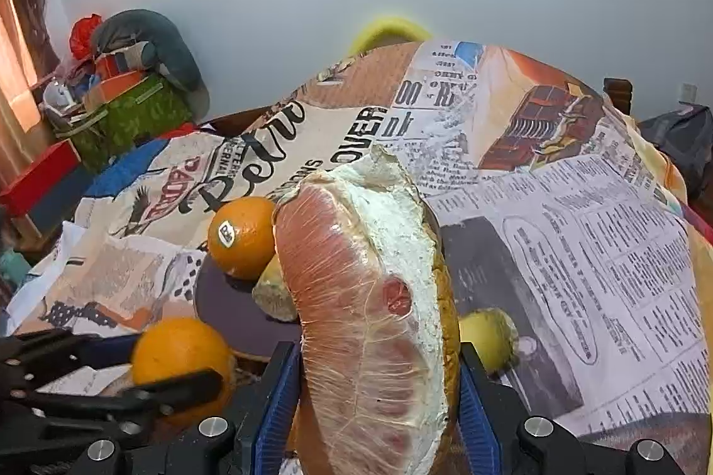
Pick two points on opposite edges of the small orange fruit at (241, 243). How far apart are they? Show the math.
True size ≈ 6.1 cm
Edge pixels: (241, 198), (241, 278)
Apparent size = 278 − 198 = 80 px
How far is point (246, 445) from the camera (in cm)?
7.2
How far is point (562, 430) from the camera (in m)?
0.072
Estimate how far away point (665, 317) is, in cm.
21.1
